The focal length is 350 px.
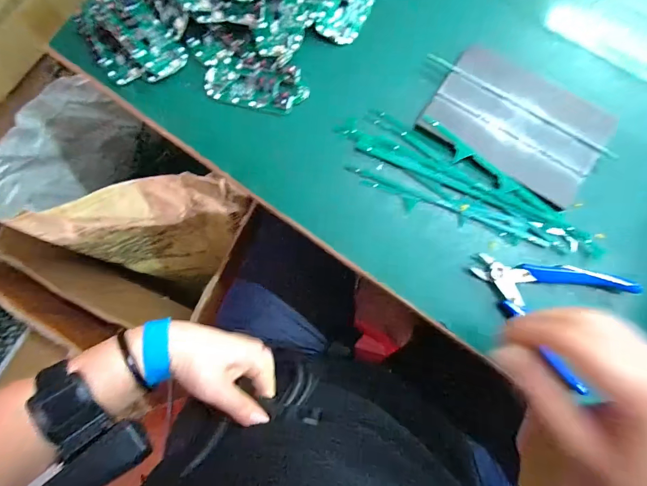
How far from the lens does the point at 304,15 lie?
0.332 metres

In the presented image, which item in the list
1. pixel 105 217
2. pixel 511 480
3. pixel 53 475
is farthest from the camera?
pixel 105 217

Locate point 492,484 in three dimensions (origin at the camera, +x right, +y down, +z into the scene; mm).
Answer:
(201, 288, 429)

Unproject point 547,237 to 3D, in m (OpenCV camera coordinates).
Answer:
(0.195, -0.005, 0.310)

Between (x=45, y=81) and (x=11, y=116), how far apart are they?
69mm

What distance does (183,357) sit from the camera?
0.297 metres

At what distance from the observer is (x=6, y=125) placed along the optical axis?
0.494 metres

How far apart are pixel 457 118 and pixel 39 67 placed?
57.3 centimetres

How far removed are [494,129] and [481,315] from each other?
17.0 centimetres

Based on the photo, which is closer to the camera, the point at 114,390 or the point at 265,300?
the point at 114,390

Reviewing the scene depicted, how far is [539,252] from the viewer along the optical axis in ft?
1.031

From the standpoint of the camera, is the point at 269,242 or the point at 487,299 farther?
the point at 269,242

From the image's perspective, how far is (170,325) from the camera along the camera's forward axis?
1.011 feet

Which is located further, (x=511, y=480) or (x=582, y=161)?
(x=511, y=480)

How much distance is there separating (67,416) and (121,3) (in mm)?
376

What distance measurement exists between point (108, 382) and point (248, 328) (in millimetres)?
201

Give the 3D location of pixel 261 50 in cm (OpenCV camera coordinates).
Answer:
(-5.9, -18.4, 33.0)

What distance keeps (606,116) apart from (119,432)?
49.4 centimetres

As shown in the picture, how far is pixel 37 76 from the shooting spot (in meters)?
0.491

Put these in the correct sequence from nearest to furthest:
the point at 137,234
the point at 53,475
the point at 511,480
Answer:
the point at 53,475, the point at 511,480, the point at 137,234

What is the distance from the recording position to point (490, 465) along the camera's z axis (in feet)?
1.425

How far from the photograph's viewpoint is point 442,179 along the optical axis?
32.3 centimetres

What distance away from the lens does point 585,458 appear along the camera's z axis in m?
0.185
